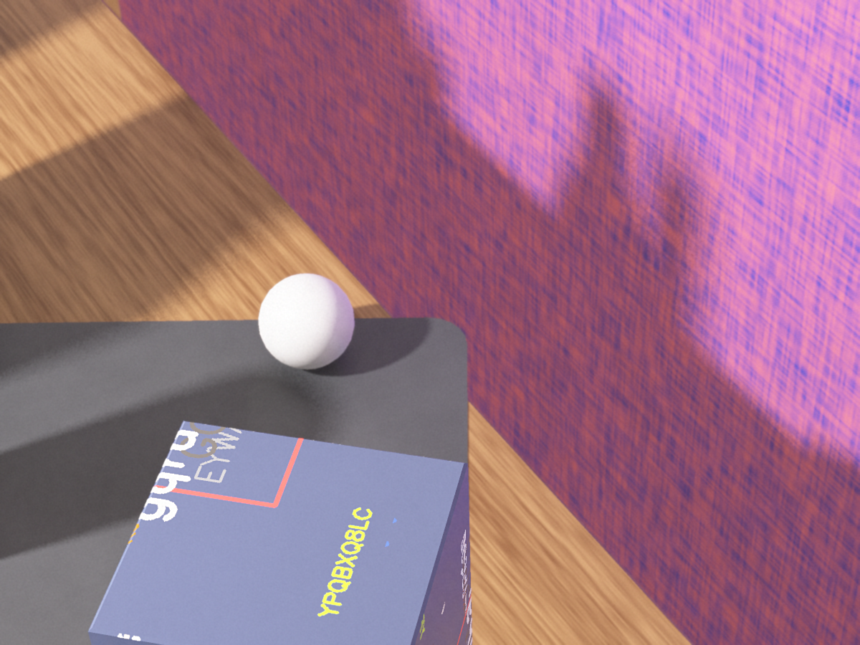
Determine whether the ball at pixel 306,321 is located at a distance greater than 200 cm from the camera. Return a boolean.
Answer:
False
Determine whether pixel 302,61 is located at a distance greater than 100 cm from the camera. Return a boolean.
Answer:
True
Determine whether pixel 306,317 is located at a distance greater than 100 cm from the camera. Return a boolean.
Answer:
False
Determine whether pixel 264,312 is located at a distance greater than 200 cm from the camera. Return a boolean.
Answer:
False
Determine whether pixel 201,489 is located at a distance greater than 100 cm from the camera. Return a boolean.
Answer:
False
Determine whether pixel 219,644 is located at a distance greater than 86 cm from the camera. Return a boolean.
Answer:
False
